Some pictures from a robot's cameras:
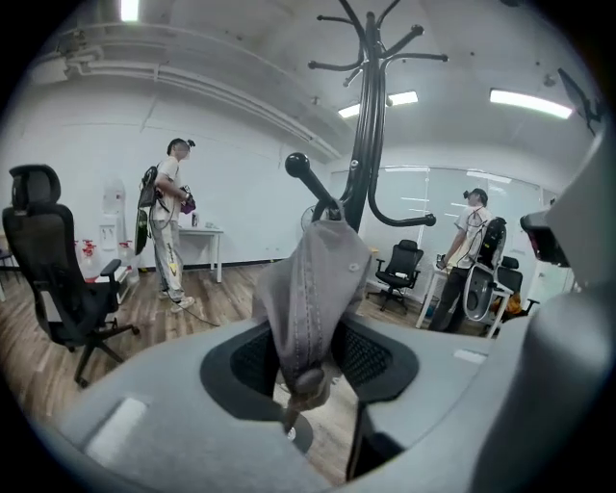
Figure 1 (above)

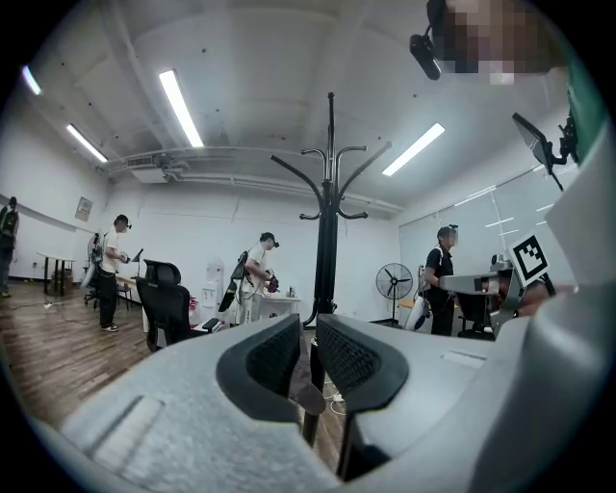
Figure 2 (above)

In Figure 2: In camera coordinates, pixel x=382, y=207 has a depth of 3.2m.
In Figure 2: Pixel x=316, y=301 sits 0.4m from the camera.
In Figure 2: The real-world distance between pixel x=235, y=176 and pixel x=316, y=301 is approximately 2.8m.
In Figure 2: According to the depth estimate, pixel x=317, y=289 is 0.4m from the camera.
